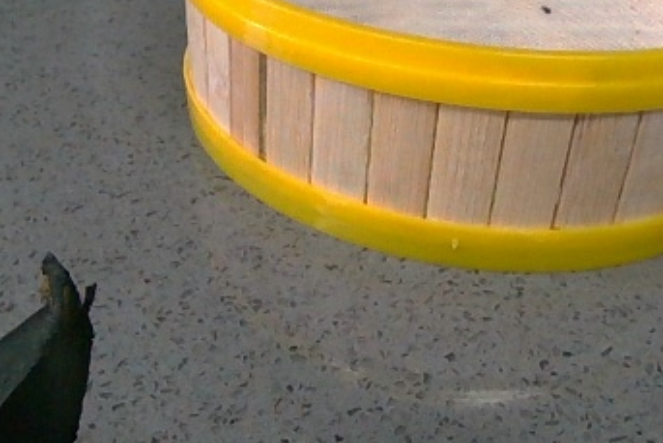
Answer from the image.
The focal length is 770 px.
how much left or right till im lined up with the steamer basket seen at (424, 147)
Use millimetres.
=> 15 millimetres to the right.
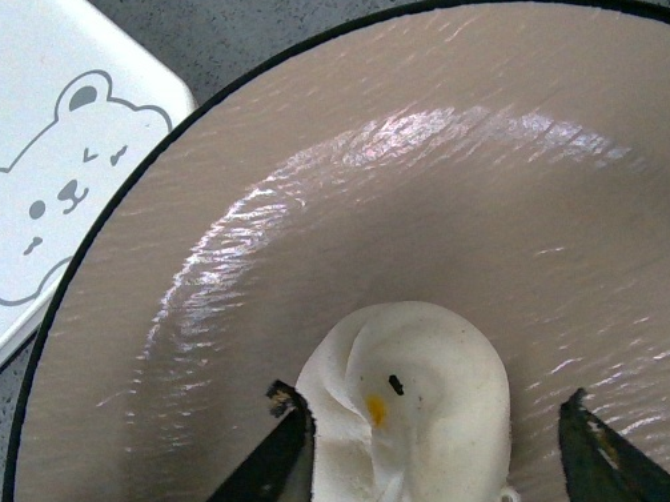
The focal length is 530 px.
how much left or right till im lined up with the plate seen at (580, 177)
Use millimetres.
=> 43 millimetres to the right.
